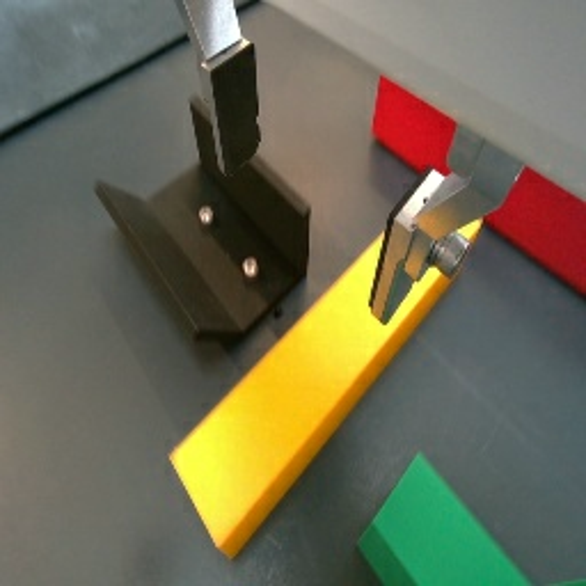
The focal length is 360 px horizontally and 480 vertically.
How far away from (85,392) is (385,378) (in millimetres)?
179

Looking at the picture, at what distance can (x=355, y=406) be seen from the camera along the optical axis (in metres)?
0.21

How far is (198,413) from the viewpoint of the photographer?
20.5 centimetres

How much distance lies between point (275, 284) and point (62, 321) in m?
0.14

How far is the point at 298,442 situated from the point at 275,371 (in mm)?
28

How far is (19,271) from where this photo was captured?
253 millimetres

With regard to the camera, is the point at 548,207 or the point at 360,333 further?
the point at 548,207

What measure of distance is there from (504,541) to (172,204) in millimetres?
259

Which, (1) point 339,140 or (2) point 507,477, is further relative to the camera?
(1) point 339,140

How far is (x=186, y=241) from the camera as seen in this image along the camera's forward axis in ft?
0.83

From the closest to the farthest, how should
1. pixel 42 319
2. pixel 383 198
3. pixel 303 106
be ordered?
1. pixel 42 319
2. pixel 383 198
3. pixel 303 106

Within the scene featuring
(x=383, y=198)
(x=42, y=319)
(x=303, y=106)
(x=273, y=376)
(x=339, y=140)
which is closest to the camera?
(x=273, y=376)

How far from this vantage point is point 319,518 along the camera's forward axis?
0.18m

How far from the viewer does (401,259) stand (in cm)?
10.5

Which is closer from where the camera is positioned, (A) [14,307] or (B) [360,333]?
(B) [360,333]

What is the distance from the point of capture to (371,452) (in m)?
0.19

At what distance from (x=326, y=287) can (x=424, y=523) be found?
0.425 ft

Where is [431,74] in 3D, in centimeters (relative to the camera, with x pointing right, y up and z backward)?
(2.3, 2.6, -5.6)

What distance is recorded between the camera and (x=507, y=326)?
0.23m

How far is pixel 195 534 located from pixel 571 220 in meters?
0.26

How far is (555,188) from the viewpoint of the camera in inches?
8.59

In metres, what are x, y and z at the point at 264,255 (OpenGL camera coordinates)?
(-0.015, 0.019, -0.248)

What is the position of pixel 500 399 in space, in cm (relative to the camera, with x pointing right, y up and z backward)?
(12.4, -4.7, -20.6)
